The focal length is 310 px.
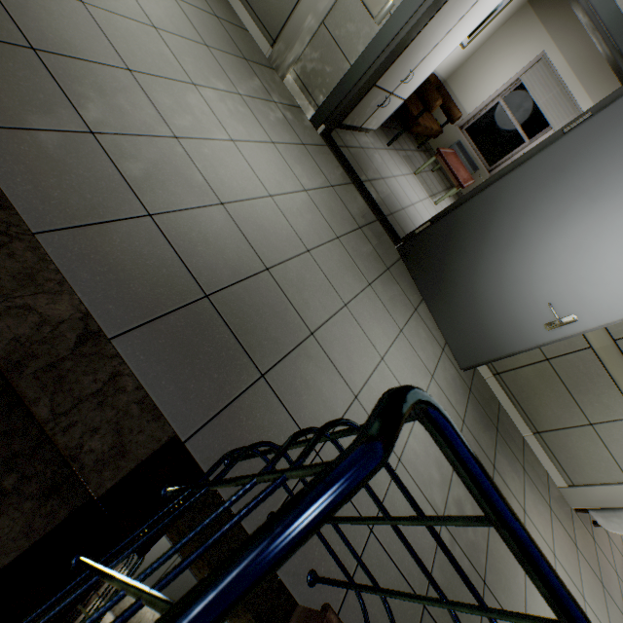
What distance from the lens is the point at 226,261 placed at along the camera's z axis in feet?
5.88

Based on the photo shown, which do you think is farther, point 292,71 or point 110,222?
point 292,71

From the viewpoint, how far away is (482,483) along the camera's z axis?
698 mm

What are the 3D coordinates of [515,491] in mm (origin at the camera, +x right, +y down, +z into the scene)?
(1895, 1669, 2895)

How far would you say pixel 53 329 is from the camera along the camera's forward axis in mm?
1116

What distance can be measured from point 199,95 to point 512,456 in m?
4.30

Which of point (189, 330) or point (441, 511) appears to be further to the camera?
point (441, 511)

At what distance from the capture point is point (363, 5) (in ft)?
9.19

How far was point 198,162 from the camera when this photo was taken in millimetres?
1994

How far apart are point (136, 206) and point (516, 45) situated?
311 inches

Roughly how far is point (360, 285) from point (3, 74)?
2358 mm

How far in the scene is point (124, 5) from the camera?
2188mm

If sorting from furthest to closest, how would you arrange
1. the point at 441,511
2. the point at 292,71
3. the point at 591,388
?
the point at 292,71, the point at 591,388, the point at 441,511

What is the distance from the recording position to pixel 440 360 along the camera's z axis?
3039 mm

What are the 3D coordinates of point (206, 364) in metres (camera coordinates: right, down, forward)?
(-0.48, 0.25, 1.44)

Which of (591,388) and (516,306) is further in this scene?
(591,388)

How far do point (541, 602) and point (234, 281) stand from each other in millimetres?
3325

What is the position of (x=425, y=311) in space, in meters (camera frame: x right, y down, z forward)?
(1.22, -0.01, 3.32)

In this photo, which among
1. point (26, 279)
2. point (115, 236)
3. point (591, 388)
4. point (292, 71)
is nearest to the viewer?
point (26, 279)

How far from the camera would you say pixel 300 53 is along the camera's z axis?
325 cm

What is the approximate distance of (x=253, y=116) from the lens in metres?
2.71

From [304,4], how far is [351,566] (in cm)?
452

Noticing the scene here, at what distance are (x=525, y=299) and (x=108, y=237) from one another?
10.2 ft
